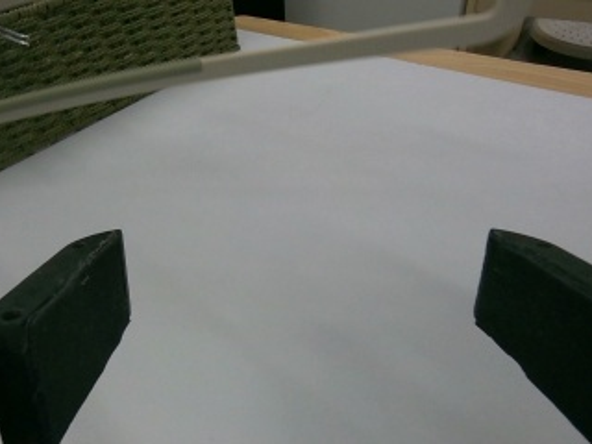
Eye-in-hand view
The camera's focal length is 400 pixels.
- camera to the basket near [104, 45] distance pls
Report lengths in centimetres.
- approximately 38.8 centimetres
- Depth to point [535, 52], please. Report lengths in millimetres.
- approximately 1708 millimetres
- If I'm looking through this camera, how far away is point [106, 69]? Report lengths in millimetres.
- approximately 400 millimetres
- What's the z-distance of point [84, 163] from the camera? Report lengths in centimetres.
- approximately 36.0 centimetres
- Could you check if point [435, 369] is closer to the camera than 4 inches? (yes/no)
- no
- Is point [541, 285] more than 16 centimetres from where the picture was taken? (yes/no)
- no
